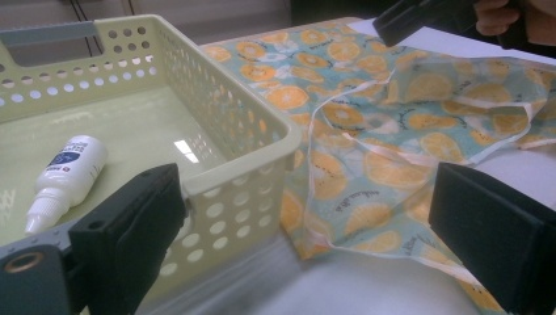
what depth is the small white bottle at (66, 176) at
No need to be exact.
194 millimeters.
Please report the distance between the lens and the basket at (215, 131). No need to be exact.
258 millimeters.
Do you think the point at (433, 290) or the point at (105, 179) is closer to the camera?
The point at (433, 290).
